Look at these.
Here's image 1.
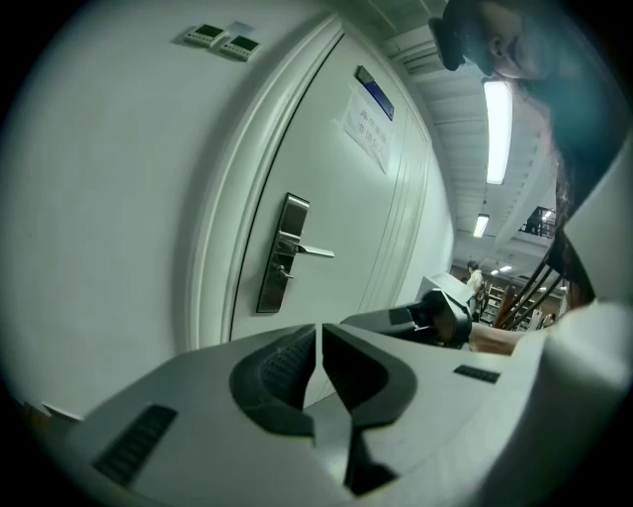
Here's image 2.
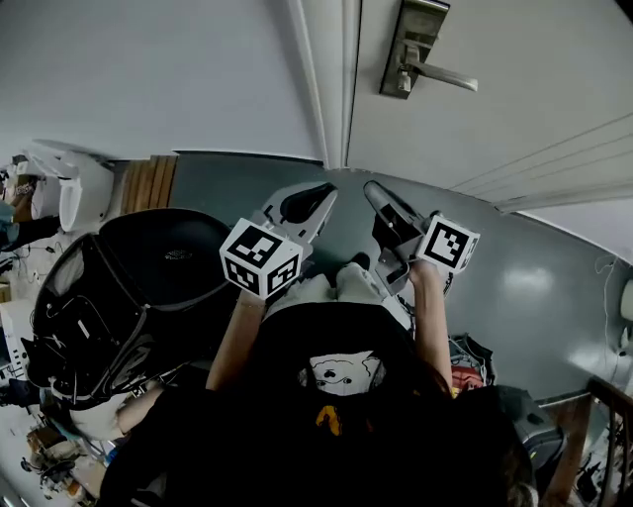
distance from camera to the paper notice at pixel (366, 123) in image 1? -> 45.3 cm
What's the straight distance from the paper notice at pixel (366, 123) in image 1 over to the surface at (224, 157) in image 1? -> 53.2 cm
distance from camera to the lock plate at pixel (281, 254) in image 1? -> 37.9 cm
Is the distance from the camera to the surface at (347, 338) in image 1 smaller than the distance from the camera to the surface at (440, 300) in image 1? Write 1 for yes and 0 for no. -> 1
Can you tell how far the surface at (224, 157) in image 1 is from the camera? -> 23.4 cm
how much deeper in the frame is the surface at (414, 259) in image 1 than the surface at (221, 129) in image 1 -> 78.7 cm
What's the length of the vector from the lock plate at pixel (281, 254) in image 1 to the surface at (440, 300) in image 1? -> 33.9 cm
